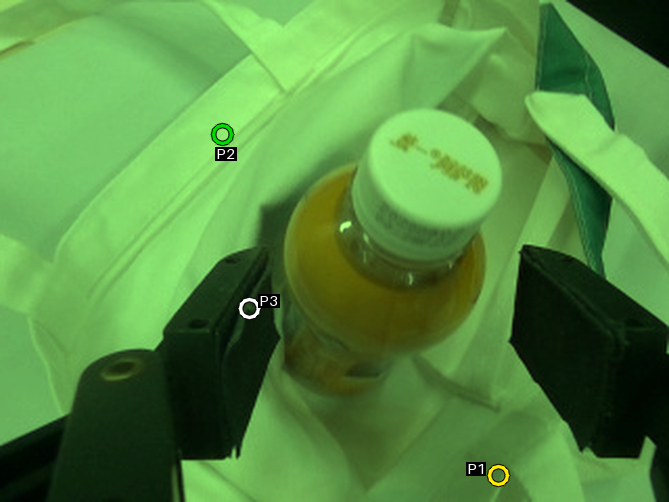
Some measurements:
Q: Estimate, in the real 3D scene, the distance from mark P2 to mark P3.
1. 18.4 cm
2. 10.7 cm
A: 1
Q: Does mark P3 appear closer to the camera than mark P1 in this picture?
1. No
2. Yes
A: 2
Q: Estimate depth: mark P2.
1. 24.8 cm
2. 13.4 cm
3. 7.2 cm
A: 1
